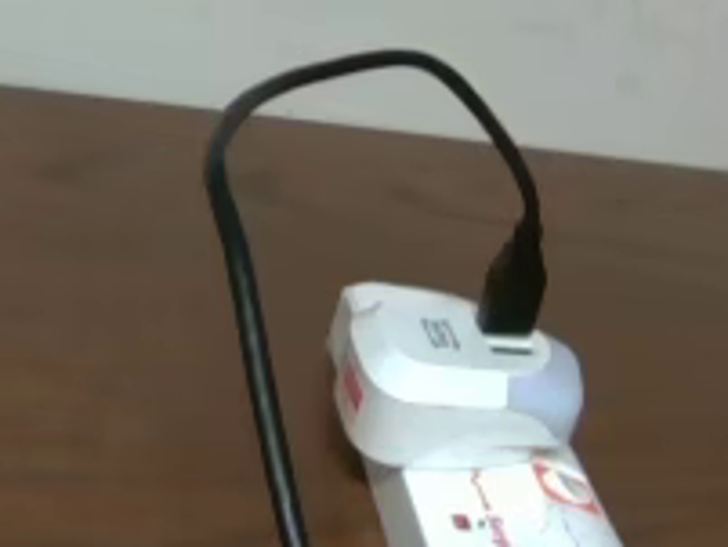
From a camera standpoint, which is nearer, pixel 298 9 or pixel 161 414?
pixel 161 414

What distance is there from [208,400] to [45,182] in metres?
0.16

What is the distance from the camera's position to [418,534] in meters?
0.34

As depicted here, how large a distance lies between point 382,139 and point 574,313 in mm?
156

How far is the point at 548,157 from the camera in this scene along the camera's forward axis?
658mm

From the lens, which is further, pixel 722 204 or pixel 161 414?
pixel 722 204

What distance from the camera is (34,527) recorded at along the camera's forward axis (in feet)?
1.07

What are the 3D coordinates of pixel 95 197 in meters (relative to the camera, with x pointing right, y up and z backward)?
(-0.117, 0.033, -0.502)

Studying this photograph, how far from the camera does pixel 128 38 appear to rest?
58.4 cm

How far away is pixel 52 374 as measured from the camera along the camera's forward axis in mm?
387

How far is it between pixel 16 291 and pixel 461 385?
0.571 feet

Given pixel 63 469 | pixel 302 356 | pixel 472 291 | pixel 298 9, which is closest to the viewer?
pixel 63 469

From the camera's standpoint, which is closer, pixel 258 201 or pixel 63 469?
pixel 63 469

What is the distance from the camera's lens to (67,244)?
463mm

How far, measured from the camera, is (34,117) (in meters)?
0.56

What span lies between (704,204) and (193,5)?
0.921 feet

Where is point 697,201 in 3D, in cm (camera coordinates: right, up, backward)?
(16.5, 3.7, -64.3)

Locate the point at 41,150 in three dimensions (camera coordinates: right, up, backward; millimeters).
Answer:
(-149, 57, -529)

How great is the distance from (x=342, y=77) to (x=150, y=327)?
22.6cm

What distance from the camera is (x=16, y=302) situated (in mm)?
419

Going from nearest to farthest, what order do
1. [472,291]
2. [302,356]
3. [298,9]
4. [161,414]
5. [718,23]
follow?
[161,414]
[302,356]
[472,291]
[298,9]
[718,23]

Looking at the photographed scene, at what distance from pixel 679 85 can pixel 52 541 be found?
1.495ft

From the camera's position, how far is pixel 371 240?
1.706 ft
